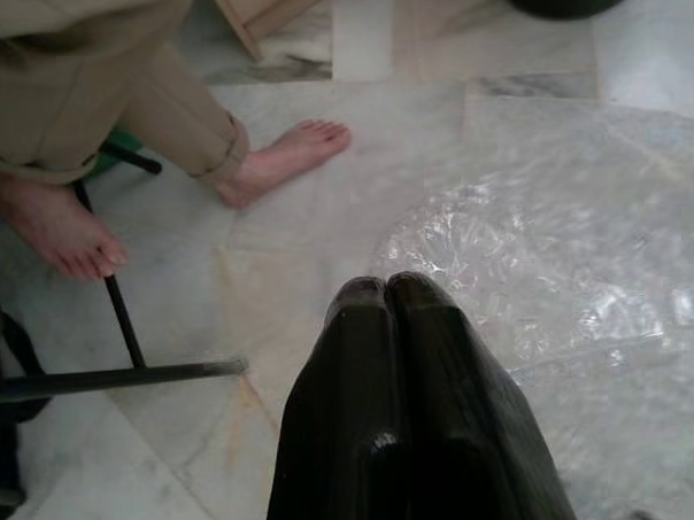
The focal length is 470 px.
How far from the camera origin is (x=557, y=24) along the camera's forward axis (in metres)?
0.818

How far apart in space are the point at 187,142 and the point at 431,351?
63.6 cm

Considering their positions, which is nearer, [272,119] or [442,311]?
[442,311]

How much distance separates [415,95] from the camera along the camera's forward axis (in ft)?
2.677

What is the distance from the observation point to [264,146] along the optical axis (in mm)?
858

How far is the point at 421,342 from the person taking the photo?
2.67 inches

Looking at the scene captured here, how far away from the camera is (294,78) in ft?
2.872

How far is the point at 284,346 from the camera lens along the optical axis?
72.6 cm

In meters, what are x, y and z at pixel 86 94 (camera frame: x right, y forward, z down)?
(-0.208, 0.376, -0.133)

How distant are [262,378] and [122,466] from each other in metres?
0.263

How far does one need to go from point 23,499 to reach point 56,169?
1.914 feet

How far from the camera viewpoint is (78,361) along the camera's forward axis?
32.81 inches

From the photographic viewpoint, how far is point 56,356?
2.781 feet

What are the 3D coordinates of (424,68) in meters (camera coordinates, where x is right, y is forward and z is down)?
(0.139, 0.831, -0.343)

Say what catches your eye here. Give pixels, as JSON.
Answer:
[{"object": "clear crinkled plastic sheet", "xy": [558, 281]}]

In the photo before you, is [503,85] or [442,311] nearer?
[442,311]

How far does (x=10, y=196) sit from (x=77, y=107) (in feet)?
0.938
